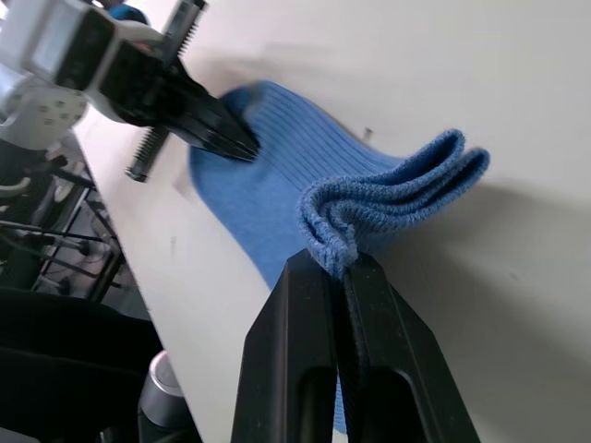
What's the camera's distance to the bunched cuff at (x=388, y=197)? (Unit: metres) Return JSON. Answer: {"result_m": 0.093}
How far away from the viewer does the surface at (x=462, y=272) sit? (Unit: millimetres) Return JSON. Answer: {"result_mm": 121}
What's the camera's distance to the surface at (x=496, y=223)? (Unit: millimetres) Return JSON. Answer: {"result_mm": 119}
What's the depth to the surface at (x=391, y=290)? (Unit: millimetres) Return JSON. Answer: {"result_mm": 71}
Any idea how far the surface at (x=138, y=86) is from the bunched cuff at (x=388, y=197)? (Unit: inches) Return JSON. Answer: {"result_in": 7.0}
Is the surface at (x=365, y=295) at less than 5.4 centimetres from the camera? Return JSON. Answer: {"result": false}
